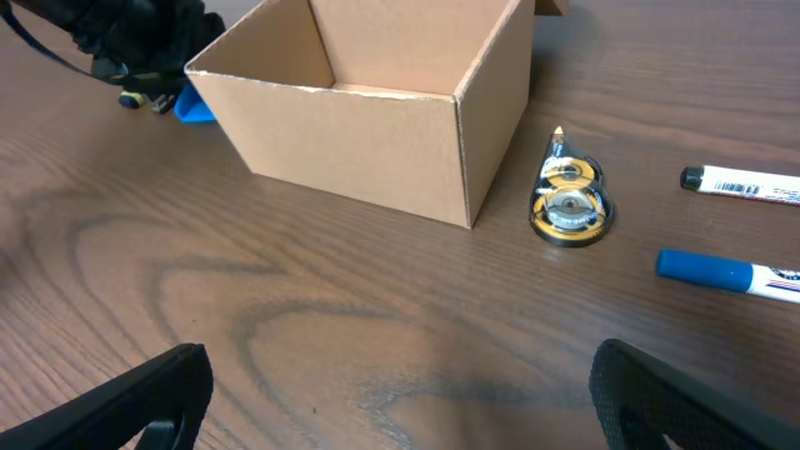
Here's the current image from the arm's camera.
When handing tools across in bottom-to-top image order, which of the black cap at <693, 173> or the blue-capped whiteboard marker at <701, 269> passes over last?
(A) the black cap (B) the blue-capped whiteboard marker
A
For a loop over y counting down from height-1 in top-left-origin pixel coordinates, which is reached first, the black cap at <693, 173> or the blue-capped whiteboard marker at <701, 269>?
(A) the blue-capped whiteboard marker (B) the black cap
A
To slide the blue-capped whiteboard marker at <701, 269> toward the centre of the photo, which side of it should I push, right or left?
(A) left (B) right
B
